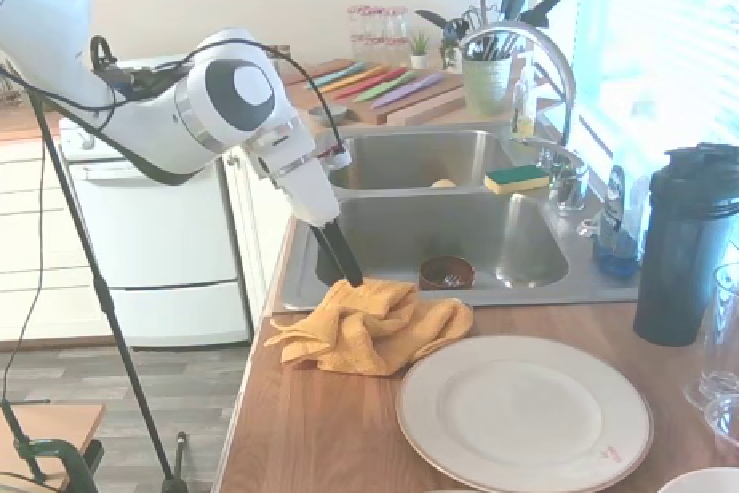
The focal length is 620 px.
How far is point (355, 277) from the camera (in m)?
0.815
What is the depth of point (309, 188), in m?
0.736
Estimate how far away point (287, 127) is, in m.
0.775
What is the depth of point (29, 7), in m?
0.514
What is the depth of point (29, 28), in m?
0.528
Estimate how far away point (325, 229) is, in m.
0.783
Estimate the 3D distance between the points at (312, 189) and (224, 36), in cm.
21.2
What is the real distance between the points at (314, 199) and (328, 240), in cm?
7.1
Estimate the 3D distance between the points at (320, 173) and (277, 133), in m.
0.085
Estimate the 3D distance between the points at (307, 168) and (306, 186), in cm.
2.1
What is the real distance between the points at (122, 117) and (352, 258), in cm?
32.3
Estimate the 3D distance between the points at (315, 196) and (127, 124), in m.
0.230
